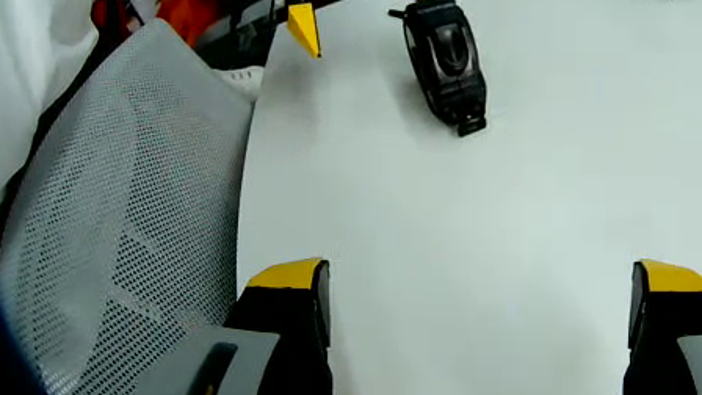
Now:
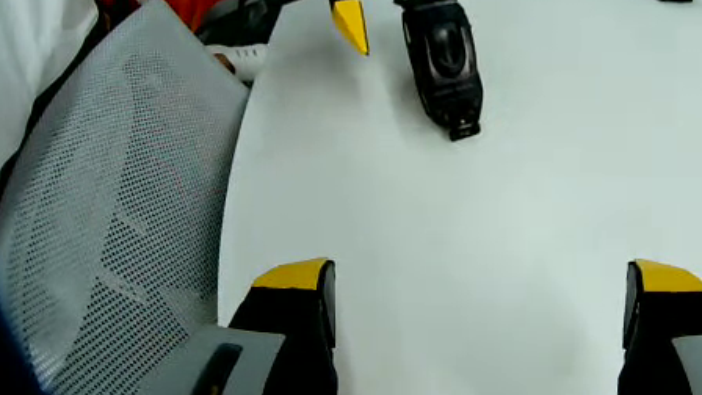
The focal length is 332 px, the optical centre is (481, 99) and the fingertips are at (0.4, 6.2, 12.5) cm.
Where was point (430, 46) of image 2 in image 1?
[434, 46]
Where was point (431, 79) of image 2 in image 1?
[436, 78]
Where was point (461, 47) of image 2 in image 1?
[464, 46]
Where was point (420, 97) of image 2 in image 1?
[426, 97]
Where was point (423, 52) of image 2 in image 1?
[428, 53]
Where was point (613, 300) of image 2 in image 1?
[618, 297]
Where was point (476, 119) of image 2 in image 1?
[482, 114]
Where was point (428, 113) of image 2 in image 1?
[434, 112]
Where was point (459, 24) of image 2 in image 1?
[461, 24]
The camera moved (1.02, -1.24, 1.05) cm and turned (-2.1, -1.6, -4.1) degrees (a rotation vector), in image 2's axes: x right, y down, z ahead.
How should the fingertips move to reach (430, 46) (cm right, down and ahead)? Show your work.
In image 1: (434, 46)
Lens distortion: small
Corrected for the turn = (434, 46) rotated by (2.1, 1.6, 4.1) degrees = (447, 31)
Shift in x = 447 − 430 = 17 px
Pixels from centre = 447 − 481 = -34 px
Depth = (focal length × move right − pixels from centre × move ahead) ÷ shift = (332 × 1.02 − (-34) × 1.05) ÷ 17 = (338.64 − (-35.7)) ÷ 17 = 374.34 ÷ 17 = 22.0 cm
Right of the camera = (x − centre x) × depth ÷ focal length = (430 − 481) × 22.0 ÷ 332 = -3.4 cm
Down from the camera = (y − centre y) × depth ÷ focal length = (46 − 99) × 22.0 ÷ 332 = -3.5 cm
From the fingertips = (right, down, depth) − fingertips = (-3.4, -3.5, 22.0) − (0.4, 6.2, 12.5) = (-3.8, -9.7, 9.5) cm
Is that point where the fingertips would close? no
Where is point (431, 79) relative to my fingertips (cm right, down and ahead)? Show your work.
In image 1: (436, 78)
Lens distortion: small
Corrected for the turn = (436, 78) rotated by (2.1, 1.6, 4.1) degrees = (447, 63)
Shift in x = 447 − 431 = 16 px
Pixels from centre = 447 − 481 = -34 px
Depth = (focal length × move right − pixels from centre × move ahead) ÷ shift = (332 × 1.02 − (-34) × 1.05) ÷ 16 = (338.64 − (-35.7)) ÷ 16 = 374.34 ÷ 16 = 23.4 cm
Right of the camera = (x − centre x) × depth ÷ focal length = (431 − 481) × 23.4 ÷ 332 = -3.5 cm
Down from the camera = (y − centre y) × depth ÷ focal length = (79 − 99) × 23.4 ÷ 332 = -1.4 cm
From the fingertips = (right, down, depth) − fingertips = (-3.5, -1.4, 23.4) − (0.4, 6.2, 12.5) = (-3.9, -7.6, 10.9) cm
Is that point where the fingertips would close? no
